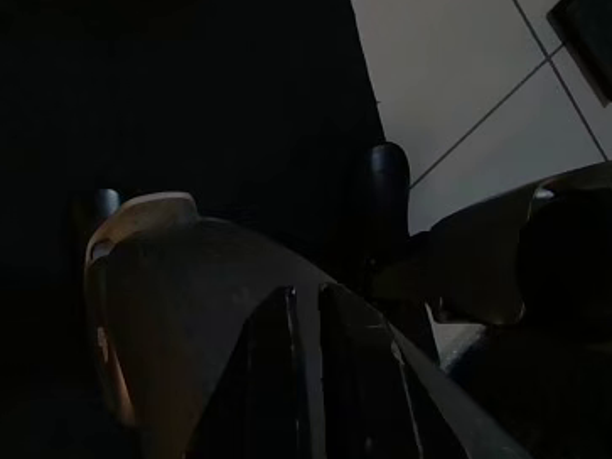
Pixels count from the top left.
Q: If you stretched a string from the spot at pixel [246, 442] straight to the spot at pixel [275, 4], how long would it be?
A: 60.2 centimetres
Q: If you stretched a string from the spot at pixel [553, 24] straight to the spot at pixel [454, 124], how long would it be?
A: 16.8 centimetres
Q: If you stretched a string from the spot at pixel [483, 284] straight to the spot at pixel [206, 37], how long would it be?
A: 32.5 centimetres
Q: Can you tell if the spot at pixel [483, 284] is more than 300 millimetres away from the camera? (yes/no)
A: Yes
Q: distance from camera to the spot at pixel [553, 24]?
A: 76.8 centimetres
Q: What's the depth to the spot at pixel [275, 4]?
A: 63.1 centimetres
